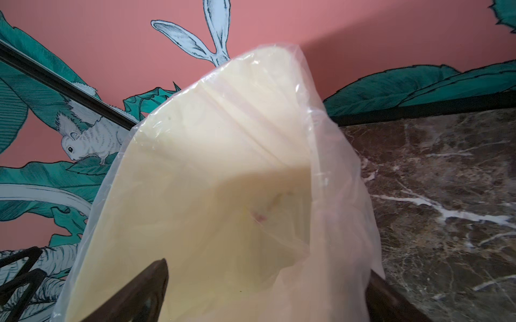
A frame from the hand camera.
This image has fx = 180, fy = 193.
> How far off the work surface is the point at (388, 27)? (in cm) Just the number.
13.0
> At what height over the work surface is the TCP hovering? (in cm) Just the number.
24.6
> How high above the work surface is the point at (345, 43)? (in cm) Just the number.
12.8
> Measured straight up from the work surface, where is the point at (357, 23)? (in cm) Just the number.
14.9
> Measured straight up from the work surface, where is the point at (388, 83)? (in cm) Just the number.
3.7
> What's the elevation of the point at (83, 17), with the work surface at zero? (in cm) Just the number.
34.9
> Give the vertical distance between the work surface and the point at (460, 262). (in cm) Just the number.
0.0
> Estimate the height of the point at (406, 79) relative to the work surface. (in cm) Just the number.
3.9
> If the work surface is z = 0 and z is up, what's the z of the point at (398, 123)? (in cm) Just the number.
0.0
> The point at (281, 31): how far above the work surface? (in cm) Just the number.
18.0
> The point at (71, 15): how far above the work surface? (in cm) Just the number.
36.2
